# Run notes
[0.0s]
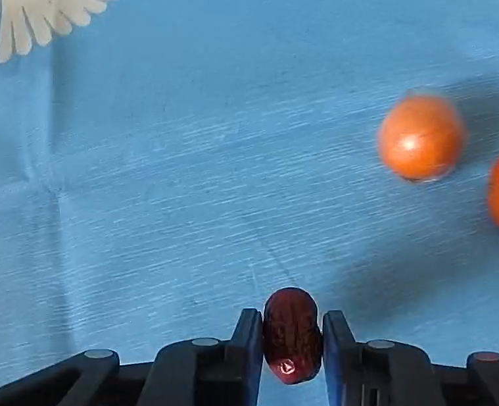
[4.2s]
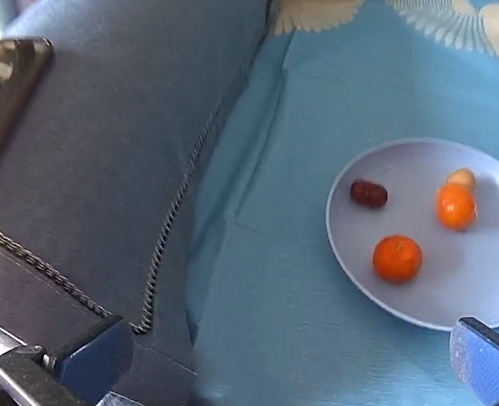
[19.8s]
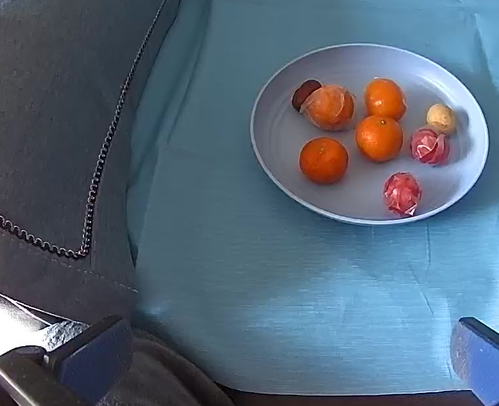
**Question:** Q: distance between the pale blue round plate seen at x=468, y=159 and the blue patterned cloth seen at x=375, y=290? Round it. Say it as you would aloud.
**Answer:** Five inches

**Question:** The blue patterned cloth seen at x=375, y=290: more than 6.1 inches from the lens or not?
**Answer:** Yes

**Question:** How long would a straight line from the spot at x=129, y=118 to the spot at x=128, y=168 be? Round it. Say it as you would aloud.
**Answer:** Two inches

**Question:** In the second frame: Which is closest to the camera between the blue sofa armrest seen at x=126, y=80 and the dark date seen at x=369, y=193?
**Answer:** The blue sofa armrest

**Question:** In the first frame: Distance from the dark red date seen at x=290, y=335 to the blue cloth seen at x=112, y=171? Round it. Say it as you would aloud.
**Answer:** Five inches

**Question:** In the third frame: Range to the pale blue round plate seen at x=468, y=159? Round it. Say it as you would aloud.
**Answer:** Fourteen inches

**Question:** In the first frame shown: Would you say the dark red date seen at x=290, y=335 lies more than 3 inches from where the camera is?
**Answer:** Yes

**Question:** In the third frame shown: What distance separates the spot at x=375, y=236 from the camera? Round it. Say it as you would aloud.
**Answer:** Fourteen inches

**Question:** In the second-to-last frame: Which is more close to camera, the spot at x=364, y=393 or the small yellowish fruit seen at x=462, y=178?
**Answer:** The spot at x=364, y=393

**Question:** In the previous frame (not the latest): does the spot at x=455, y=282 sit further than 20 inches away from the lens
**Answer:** No

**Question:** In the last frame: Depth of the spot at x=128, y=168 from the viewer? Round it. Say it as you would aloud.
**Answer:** Sixteen inches

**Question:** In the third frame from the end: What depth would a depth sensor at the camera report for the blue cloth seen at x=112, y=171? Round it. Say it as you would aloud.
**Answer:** Nine inches

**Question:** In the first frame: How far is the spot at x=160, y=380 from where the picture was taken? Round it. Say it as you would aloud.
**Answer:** Three inches

